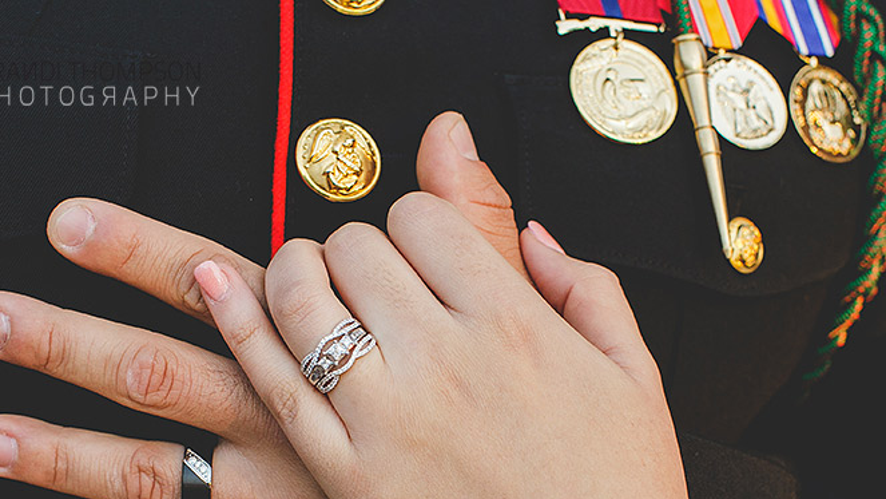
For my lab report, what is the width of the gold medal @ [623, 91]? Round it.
roughly 3 cm
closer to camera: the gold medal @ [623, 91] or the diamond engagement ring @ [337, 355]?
the diamond engagement ring
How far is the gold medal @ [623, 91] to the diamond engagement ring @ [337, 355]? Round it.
roughly 14 cm
